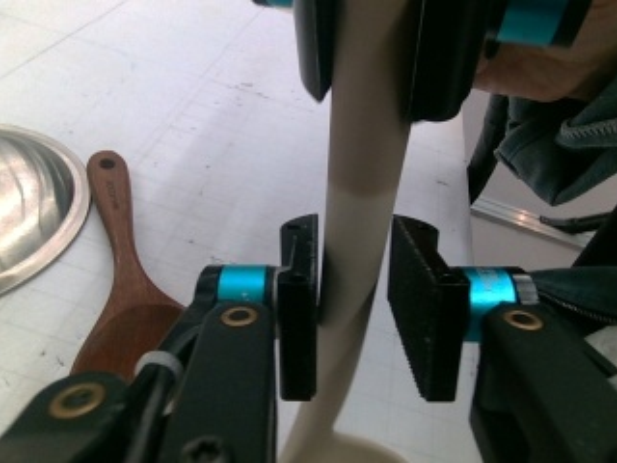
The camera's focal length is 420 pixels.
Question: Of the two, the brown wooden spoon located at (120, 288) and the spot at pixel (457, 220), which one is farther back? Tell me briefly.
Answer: The spot at pixel (457, 220) sits farther back.

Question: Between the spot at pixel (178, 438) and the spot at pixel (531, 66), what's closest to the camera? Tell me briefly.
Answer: The spot at pixel (178, 438) is nearer the lens.

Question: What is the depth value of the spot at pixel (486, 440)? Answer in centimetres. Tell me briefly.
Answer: 7.1 centimeters, roughly.

